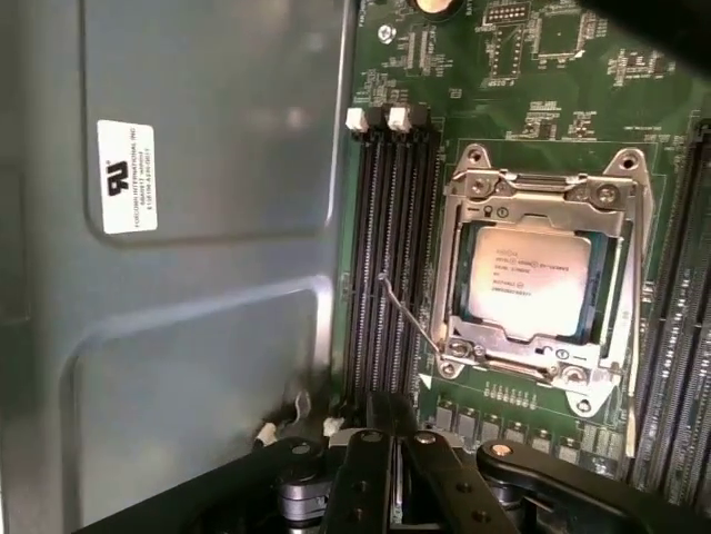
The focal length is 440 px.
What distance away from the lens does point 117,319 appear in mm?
126

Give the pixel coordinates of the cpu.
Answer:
(536,279)

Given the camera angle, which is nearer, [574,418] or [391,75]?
[574,418]

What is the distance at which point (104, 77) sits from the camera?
0.112 metres

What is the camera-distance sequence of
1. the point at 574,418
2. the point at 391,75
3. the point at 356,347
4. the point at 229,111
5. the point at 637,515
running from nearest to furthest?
the point at 637,515, the point at 229,111, the point at 574,418, the point at 391,75, the point at 356,347

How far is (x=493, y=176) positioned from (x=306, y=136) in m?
0.080

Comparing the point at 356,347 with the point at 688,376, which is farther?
the point at 356,347

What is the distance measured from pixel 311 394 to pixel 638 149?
178mm

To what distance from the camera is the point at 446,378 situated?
0.200 meters

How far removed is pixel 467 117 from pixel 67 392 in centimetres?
17.1

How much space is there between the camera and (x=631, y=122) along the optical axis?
15.4 cm

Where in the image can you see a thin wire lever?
(421, 330)

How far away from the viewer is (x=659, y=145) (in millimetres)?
151

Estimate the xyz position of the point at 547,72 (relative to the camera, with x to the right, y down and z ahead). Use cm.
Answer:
(7.3, -7.6, 16.6)

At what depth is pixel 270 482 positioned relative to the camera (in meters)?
0.100

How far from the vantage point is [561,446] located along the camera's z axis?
0.583ft

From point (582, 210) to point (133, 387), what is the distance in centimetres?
16.5

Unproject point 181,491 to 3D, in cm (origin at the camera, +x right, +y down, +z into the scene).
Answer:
(-3.6, 4.5, 9.0)

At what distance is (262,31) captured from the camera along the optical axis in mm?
157
